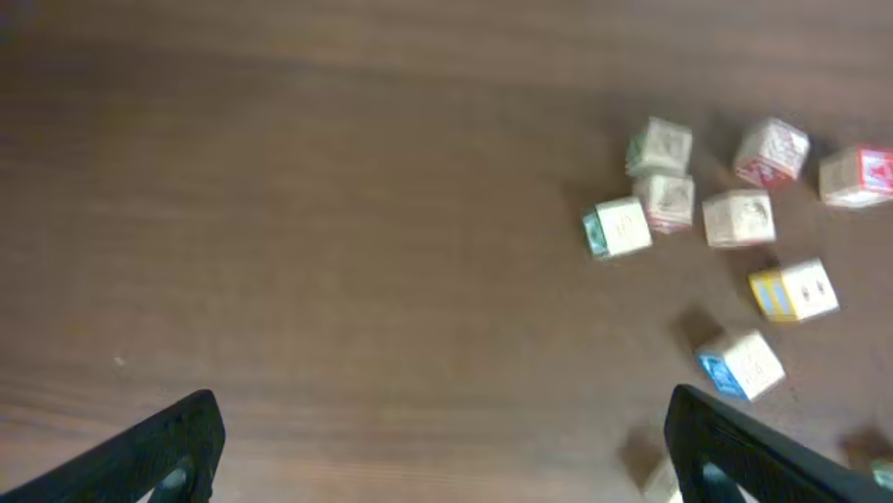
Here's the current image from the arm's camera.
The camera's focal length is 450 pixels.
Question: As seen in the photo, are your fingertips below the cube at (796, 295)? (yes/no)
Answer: yes

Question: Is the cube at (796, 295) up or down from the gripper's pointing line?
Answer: down

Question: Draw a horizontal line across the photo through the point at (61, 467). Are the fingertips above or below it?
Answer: above

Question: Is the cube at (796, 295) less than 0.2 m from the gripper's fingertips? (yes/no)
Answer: no

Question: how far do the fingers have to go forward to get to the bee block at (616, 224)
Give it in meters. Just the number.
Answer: 0.205

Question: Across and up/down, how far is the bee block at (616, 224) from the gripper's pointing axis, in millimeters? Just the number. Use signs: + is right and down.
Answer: (+111, +42)

